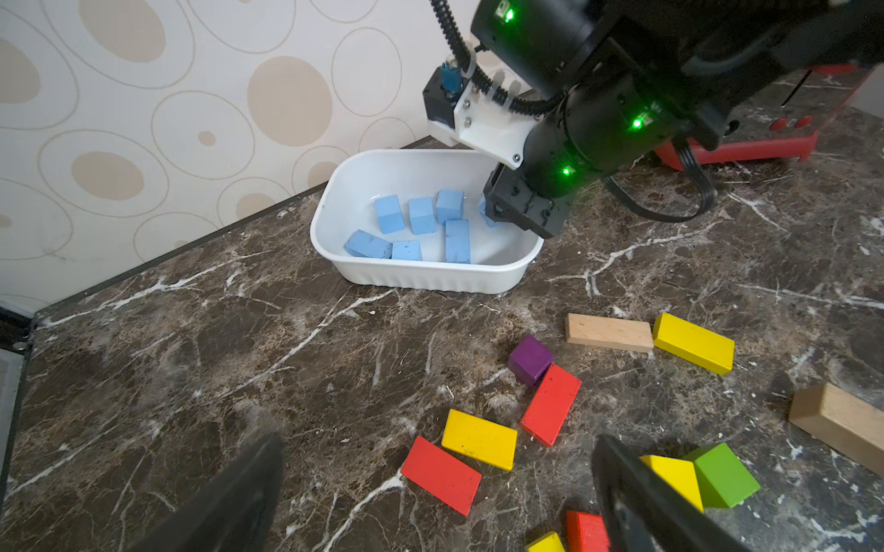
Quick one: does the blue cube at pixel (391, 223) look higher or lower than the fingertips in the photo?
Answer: Higher.
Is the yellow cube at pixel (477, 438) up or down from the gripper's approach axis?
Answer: Down.
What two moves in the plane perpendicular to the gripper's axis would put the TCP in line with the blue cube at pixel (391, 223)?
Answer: Left 5.9 centimetres, down 3.4 centimetres.
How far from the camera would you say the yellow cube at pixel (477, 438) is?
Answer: 26.0 centimetres.
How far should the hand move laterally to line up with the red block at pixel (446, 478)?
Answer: Right 0.6 centimetres.
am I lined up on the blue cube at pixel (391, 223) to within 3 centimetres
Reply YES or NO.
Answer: NO.
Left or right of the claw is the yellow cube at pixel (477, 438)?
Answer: Right.
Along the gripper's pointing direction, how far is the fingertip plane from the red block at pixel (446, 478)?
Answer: 8.9 centimetres.
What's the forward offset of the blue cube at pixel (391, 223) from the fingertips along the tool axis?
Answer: 31.3 centimetres.
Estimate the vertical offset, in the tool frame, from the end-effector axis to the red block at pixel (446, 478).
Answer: Down 15.9 centimetres.
